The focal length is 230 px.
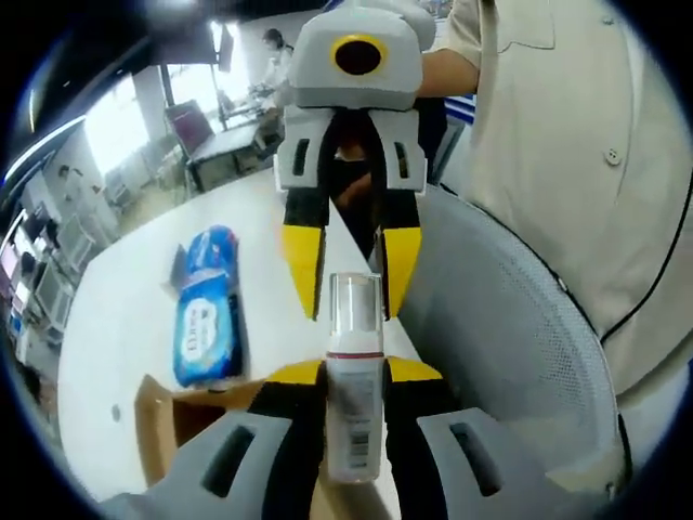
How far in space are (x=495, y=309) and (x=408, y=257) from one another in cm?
19.8

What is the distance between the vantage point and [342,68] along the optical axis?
89 mm

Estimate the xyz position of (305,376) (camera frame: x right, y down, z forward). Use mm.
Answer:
(-21, 52, 89)

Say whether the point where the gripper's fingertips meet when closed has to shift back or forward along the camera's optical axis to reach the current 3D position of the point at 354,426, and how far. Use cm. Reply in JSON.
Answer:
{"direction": "back", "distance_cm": 3.9}

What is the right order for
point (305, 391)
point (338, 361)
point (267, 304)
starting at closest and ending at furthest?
1. point (305, 391)
2. point (338, 361)
3. point (267, 304)

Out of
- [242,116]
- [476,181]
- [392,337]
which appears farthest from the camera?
[242,116]

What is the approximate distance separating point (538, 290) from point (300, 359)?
11.86 inches

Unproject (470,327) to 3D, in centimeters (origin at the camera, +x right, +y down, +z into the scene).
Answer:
(15.3, 9.2, 26.6)

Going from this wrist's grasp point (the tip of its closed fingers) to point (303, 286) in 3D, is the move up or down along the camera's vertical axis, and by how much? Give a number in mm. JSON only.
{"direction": "up", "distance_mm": 36}

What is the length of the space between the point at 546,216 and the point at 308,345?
326mm

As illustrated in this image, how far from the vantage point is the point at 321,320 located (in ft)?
1.06

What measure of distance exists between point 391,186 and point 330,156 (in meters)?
0.04

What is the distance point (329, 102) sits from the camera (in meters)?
0.12

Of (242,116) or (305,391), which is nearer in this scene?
(305,391)

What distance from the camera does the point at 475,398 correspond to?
9.14 inches

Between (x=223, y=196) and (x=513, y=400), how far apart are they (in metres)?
0.82

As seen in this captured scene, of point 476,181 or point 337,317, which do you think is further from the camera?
point 476,181

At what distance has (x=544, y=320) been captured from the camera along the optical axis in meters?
0.17

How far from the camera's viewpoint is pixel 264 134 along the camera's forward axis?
6.014 feet

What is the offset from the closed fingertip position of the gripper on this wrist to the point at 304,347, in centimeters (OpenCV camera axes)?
(-6.7, 7.3, 17.1)

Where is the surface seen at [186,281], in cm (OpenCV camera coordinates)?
(-30.5, 4.2, 33.2)

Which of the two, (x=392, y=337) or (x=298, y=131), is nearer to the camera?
(x=298, y=131)

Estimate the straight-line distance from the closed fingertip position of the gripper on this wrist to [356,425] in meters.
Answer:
0.05

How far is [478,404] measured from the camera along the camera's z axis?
22.5cm

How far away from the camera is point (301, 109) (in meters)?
0.12

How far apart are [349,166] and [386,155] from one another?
985mm

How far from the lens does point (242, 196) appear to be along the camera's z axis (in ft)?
1.95
